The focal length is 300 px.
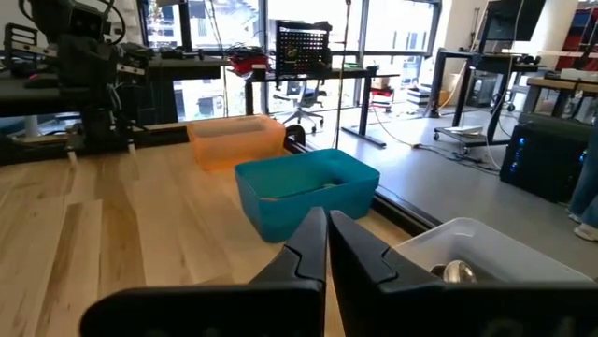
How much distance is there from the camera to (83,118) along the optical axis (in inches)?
24.06

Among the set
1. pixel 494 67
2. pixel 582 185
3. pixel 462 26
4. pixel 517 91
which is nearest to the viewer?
pixel 582 185

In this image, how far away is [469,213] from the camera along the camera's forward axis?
2096 millimetres

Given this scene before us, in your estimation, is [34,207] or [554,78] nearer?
[34,207]

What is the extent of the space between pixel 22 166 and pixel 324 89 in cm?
343.2

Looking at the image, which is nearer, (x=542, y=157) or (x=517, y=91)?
(x=542, y=157)

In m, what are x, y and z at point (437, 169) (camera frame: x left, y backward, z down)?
(-1.223, -2.780, 0.008)

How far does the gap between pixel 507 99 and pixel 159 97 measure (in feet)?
12.380

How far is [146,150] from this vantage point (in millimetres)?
662

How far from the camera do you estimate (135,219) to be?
42.1 cm

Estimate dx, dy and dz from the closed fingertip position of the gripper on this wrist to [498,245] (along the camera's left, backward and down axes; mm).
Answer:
(-186, -196, 59)

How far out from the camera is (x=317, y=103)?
12.363ft

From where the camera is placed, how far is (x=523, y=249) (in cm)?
29.0

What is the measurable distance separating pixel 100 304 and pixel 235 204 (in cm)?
44.7

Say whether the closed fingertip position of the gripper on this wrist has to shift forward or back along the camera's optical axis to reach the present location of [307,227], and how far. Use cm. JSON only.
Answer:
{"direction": "back", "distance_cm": 2.2}

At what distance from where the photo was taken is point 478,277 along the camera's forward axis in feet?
1.035

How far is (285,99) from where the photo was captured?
3.644 meters

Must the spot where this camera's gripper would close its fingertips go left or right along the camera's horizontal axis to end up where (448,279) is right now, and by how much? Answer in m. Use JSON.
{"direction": "right", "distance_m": 0.132}

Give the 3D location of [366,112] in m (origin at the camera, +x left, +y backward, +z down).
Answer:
(-0.717, -3.510, -0.649)

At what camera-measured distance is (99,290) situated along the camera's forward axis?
30.5cm

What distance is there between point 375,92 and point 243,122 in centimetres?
392.9

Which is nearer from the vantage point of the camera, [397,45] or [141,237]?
[141,237]

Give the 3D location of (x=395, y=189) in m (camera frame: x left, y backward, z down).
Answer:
(-0.718, -2.395, 0.162)

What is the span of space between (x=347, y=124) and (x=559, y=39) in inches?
91.25

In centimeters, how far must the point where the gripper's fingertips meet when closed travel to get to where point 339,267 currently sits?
2.6

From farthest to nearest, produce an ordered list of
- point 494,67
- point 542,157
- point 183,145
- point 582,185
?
point 494,67
point 542,157
point 582,185
point 183,145

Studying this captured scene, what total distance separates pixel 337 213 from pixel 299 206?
10.80 inches
